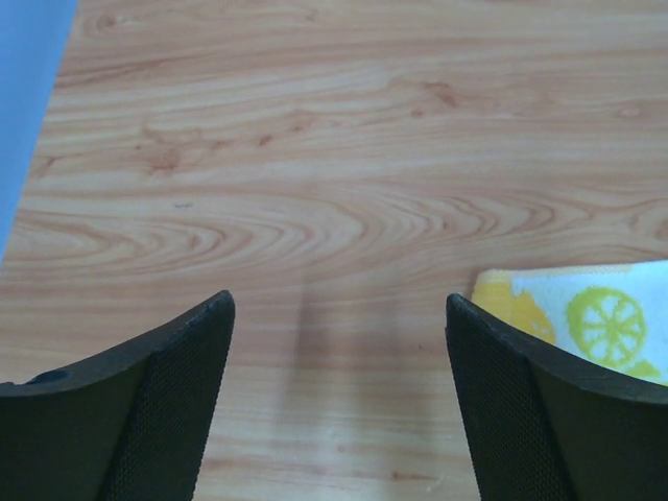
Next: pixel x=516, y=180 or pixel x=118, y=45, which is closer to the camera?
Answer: Pixel x=516, y=180.
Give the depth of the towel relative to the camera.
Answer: Roughly 7.6 inches.
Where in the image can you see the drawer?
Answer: I don't see the drawer anywhere in the frame.
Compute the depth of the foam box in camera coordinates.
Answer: I can't tell, because I don't see any foam box.
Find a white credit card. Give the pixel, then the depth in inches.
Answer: I can't answer that: there isn't a white credit card in the photo.
